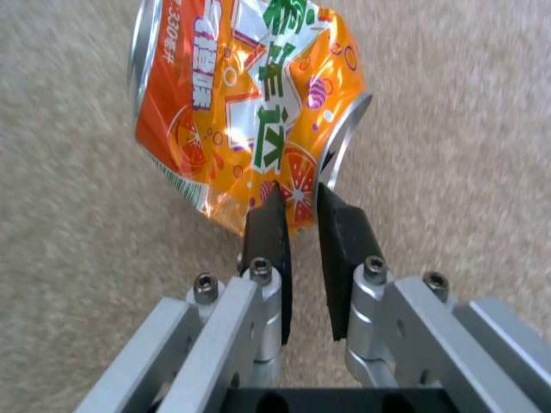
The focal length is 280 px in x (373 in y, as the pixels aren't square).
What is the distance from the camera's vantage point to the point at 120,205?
0.174 meters

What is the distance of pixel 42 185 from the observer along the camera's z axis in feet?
0.575

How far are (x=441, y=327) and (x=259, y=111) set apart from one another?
89 mm

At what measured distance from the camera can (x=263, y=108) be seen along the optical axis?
12.0 centimetres

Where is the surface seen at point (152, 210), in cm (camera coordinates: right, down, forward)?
(-7.7, 0.3, 17.4)

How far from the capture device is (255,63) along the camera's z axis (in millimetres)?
117

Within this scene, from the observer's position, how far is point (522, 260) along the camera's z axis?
0.177 m

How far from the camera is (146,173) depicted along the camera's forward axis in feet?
0.595

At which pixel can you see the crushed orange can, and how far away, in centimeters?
(247, 109), 12.1 centimeters

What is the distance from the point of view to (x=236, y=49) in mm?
117

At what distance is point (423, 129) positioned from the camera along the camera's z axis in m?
0.203

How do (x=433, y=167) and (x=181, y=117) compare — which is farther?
(x=433, y=167)

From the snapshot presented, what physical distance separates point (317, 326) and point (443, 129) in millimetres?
143

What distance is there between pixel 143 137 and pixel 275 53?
63 millimetres

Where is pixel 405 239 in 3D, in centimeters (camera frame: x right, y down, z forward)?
(8.3, 1.6, 17.8)

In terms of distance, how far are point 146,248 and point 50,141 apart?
9.0 cm

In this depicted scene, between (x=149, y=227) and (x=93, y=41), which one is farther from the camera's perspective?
(x=93, y=41)

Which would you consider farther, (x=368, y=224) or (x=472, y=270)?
(x=472, y=270)
